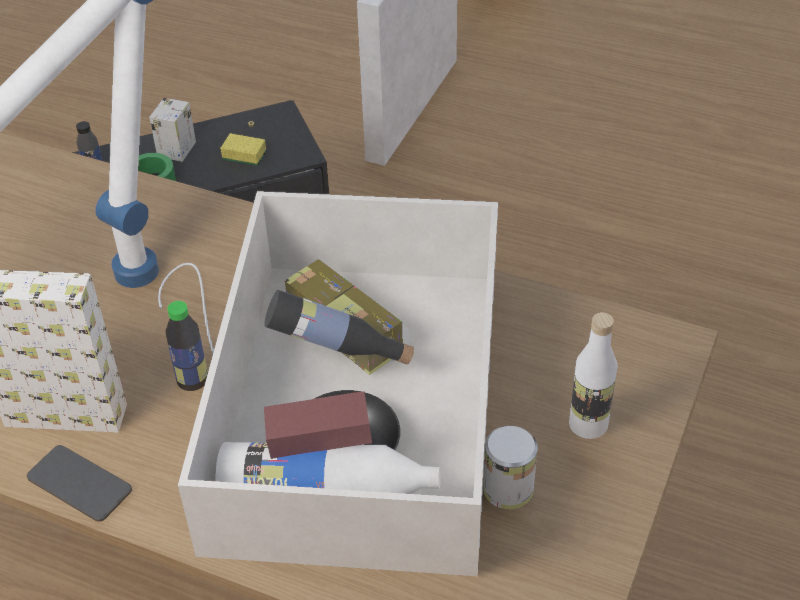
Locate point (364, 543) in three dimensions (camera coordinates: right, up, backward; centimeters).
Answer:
(-4.9, -33.3, -168.1)

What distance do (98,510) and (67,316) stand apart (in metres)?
0.294

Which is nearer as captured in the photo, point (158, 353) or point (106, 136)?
point (158, 353)

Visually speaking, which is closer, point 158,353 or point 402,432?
point 402,432

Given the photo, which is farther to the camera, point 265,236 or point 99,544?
point 99,544

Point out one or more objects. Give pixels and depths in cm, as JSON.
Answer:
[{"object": "bottle", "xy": [331, 328], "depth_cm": 185.1}]

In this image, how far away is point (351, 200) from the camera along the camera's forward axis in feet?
6.643

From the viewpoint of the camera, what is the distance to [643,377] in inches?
77.28

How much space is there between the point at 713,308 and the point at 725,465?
51.6 cm

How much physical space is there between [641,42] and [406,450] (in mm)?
2616

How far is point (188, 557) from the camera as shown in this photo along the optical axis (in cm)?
174.4

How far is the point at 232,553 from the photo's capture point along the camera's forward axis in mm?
1730

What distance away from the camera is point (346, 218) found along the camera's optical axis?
205.4 centimetres

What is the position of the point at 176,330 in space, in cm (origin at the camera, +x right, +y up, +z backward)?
(-34.1, -4.7, -187.4)

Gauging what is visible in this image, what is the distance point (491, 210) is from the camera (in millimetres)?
1997

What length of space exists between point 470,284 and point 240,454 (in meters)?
0.572

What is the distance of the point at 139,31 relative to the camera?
1.876 meters

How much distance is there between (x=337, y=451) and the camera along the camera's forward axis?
1720 millimetres
